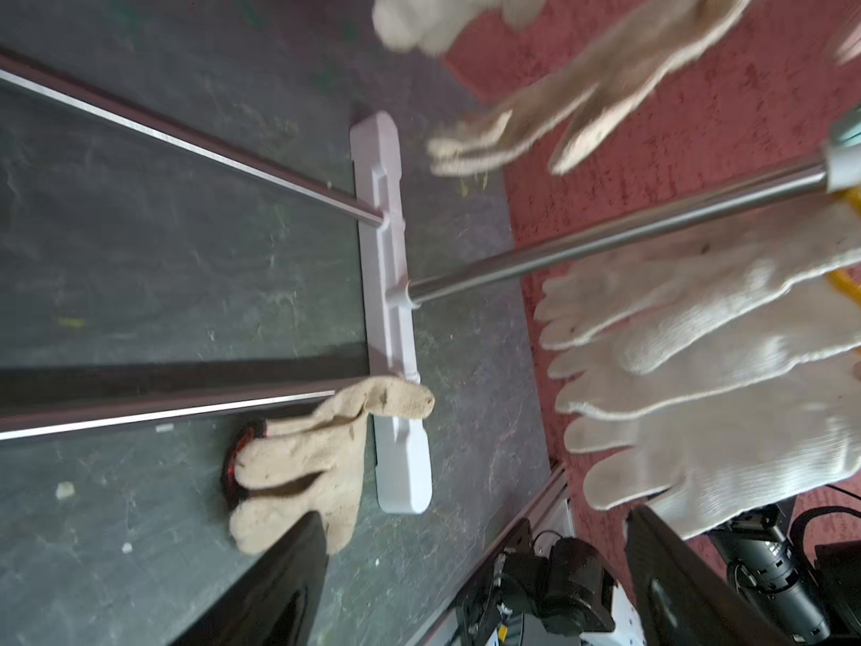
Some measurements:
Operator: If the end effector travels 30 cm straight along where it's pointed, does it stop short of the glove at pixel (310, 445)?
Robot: Nope
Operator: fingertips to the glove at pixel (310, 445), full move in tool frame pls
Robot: Move 4.7 in to the left, 4.2 in down and 5.3 in forward.
